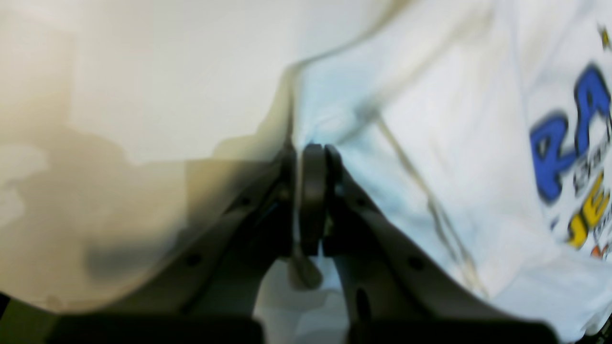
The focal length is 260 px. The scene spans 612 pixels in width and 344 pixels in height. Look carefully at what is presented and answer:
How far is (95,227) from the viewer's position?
0.359ft

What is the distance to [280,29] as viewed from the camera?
0.350 feet

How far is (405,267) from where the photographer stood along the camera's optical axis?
0.204 feet

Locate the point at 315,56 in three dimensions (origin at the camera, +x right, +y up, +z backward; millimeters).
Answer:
(2, 52, -115)

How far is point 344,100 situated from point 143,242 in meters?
0.112

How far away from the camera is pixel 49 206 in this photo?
0.102 meters

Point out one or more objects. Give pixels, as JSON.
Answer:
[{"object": "cloth", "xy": [454, 144]}]

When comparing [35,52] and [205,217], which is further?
[205,217]

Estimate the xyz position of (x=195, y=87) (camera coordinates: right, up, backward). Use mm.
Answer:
(-46, 35, -103)

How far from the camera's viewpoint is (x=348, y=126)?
0.123m

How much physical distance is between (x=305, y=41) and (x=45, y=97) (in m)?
0.098

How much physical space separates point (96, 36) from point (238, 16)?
50mm

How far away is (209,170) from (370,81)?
83 mm

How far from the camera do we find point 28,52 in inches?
3.32

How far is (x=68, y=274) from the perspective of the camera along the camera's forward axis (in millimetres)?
112

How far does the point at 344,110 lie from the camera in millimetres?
120
